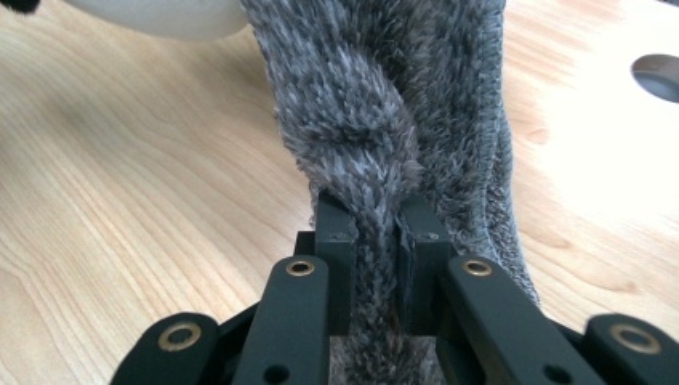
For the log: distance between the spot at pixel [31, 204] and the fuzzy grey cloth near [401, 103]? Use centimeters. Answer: 24.5
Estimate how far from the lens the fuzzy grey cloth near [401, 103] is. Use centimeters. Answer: 8.6
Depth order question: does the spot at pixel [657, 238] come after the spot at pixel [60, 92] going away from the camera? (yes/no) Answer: no
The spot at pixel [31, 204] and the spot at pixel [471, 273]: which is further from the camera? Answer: spot at pixel [31, 204]
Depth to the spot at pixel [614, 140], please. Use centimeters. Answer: 21.5
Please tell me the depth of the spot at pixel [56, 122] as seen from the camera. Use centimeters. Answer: 24.8
